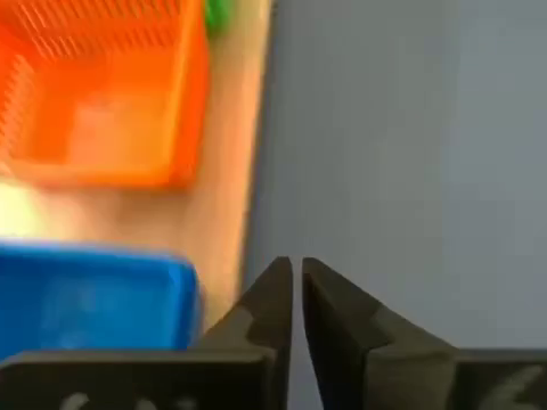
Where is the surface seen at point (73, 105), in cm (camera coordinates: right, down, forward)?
(-14.0, -7.0, 25.4)

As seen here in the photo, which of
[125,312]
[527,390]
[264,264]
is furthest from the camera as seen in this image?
[264,264]

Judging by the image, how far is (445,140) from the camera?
10.23 inches

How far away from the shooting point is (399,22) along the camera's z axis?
286 millimetres

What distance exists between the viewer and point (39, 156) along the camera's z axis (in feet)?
0.804

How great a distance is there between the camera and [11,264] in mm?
226

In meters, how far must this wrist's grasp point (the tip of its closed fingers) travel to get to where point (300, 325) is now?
0.146

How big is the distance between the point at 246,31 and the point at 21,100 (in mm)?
161

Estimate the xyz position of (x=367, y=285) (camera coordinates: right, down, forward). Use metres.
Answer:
(0.062, 0.053, 0.245)

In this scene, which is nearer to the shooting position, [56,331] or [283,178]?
[56,331]

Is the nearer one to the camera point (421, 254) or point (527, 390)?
point (527, 390)

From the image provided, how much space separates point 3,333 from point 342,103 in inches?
10.68

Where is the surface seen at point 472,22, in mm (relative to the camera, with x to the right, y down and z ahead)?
(147, -136, 277)

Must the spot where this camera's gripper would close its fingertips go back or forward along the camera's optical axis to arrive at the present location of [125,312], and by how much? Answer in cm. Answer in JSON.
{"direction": "forward", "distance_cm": 10.0}

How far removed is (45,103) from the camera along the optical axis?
0.837 feet

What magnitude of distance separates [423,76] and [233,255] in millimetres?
190

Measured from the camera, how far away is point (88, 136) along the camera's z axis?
248 millimetres

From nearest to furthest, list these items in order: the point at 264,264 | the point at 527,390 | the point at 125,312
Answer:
the point at 527,390 → the point at 125,312 → the point at 264,264

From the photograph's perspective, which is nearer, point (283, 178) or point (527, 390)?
point (527, 390)

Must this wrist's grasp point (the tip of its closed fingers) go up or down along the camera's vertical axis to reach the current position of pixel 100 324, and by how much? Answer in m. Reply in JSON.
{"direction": "down", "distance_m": 0.049}

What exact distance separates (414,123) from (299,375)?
19.0 cm

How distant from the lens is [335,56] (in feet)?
0.942

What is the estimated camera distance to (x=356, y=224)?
25.5 cm

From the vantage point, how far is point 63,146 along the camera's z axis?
0.247m

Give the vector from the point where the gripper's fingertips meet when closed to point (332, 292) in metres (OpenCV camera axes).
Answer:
(0.006, -0.001, -0.030)

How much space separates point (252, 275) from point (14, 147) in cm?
18.1

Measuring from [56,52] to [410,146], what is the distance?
26.2 cm
